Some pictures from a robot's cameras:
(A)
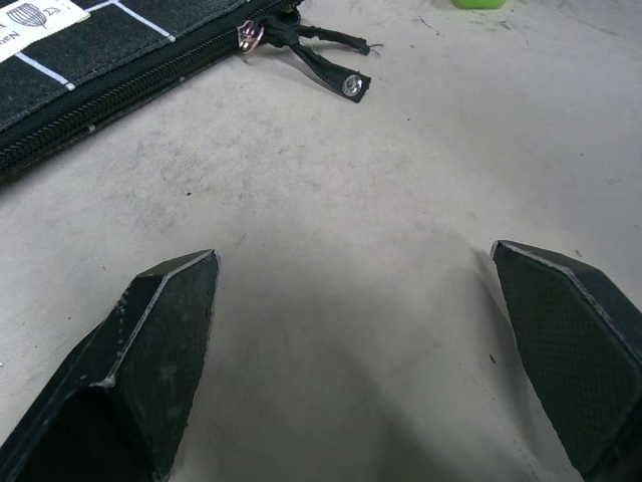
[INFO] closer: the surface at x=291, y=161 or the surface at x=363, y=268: surface at x=363, y=268
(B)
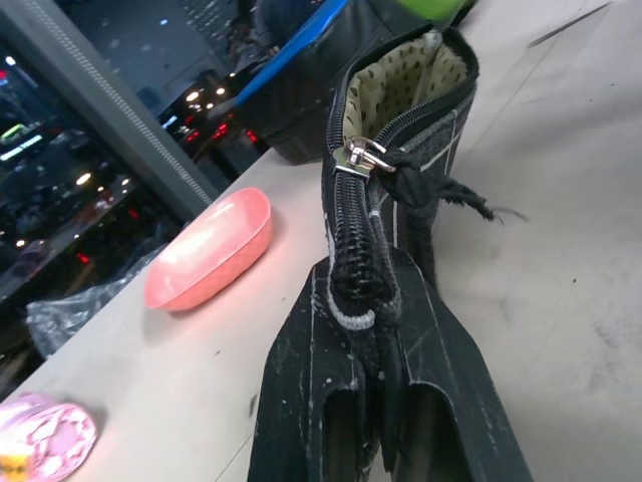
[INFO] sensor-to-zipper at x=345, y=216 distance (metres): 0.078
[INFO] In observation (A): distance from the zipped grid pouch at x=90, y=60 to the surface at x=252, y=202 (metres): 0.074
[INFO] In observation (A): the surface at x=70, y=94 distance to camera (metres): 0.123
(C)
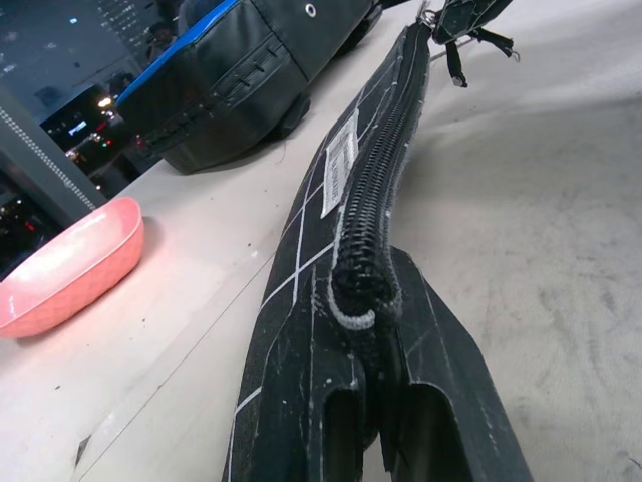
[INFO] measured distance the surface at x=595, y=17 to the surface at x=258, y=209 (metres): 0.289
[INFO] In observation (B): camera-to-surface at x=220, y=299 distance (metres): 0.367
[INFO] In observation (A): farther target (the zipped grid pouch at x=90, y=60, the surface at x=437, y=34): surface at x=437, y=34
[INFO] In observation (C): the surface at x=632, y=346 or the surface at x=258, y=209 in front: surface at x=632, y=346
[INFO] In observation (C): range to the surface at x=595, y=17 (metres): 0.286
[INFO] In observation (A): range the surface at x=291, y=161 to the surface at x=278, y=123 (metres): 0.019
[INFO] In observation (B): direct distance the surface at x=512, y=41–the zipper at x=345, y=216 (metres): 0.436
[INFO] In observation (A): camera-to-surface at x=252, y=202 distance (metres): 0.121
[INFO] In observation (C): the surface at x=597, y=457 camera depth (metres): 0.101
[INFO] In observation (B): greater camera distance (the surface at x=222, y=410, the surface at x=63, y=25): surface at x=63, y=25
